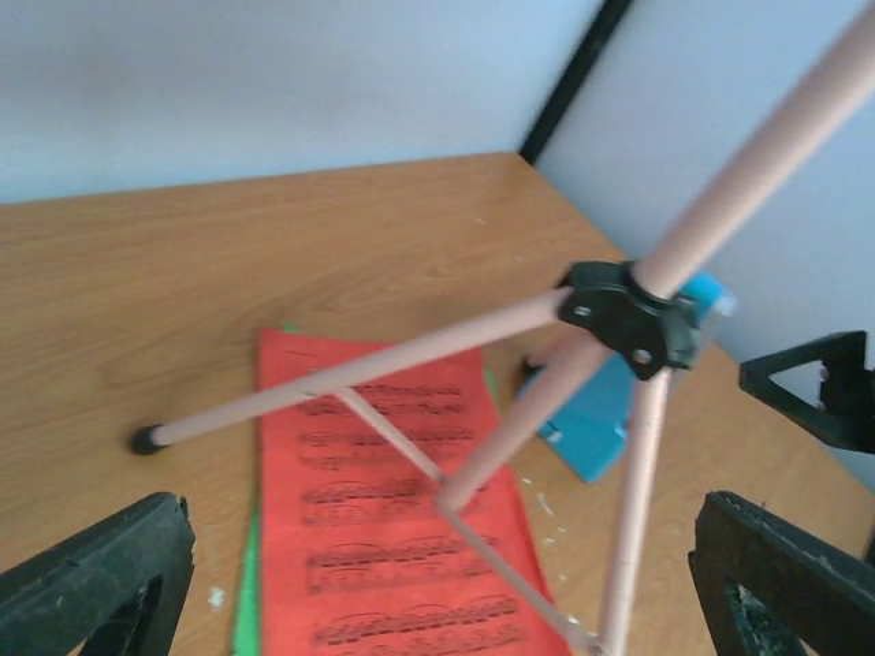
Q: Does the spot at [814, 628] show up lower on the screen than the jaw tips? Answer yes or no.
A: Yes.
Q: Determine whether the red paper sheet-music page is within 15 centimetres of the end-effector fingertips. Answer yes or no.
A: No.
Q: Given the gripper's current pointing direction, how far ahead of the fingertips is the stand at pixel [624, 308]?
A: 13.5 centimetres.
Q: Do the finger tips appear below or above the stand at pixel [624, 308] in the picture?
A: Below.
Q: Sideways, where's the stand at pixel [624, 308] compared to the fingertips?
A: Right by 7.7 centimetres.
